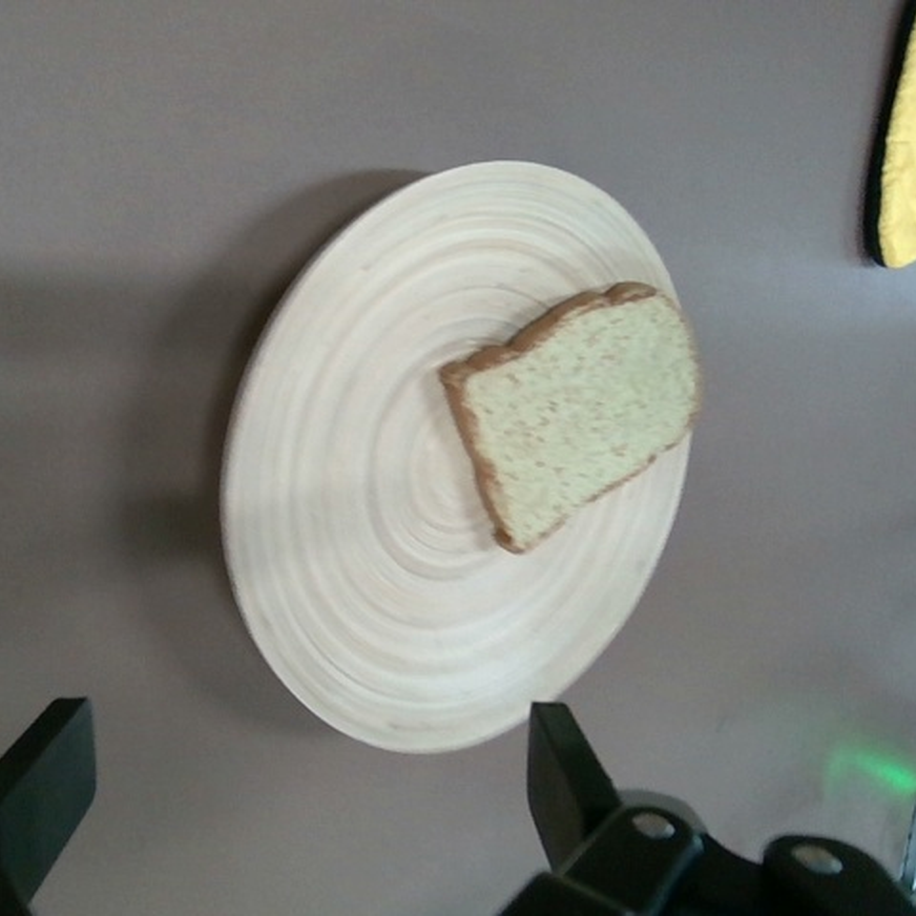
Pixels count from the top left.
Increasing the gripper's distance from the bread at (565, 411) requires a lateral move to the left.
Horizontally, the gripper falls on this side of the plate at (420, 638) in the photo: left
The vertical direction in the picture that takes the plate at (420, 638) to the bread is up.
